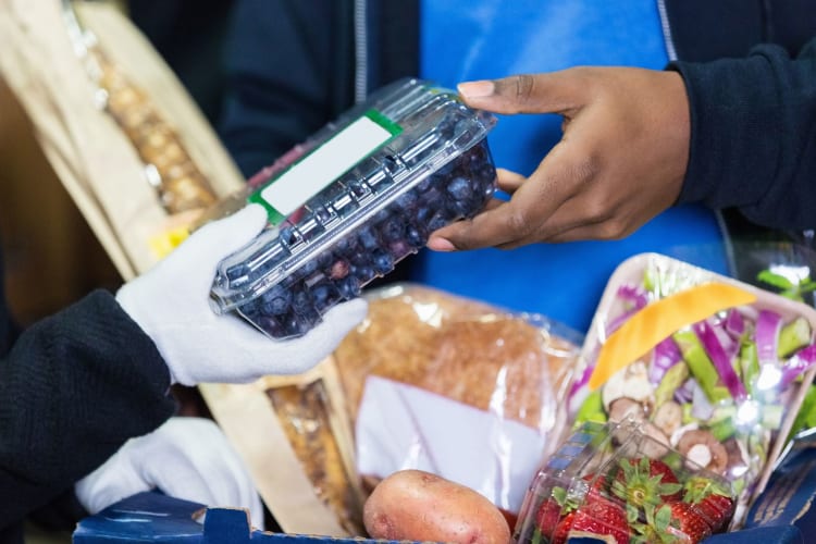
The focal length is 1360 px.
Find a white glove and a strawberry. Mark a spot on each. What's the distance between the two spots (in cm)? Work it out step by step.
White glove: pixel (227, 333), depth ≈ 80.8 cm
Strawberry: pixel (645, 483), depth ≈ 75.9 cm
Difference in the image plane ≈ 25.3 cm
Depth difference = 80.8 - 75.9 = 4.9 cm
Distance = sqrt(difference in the image plane^2 + depth difference^2) = sqrt(25.3^2 + 4.9^2) = 25.8 cm
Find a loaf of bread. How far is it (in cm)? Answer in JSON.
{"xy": [458, 354], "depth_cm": 93.1}
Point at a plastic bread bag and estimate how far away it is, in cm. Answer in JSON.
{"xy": [455, 391], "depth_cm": 91.1}
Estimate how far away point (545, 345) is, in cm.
92.7
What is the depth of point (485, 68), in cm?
94.0
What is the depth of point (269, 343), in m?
0.816
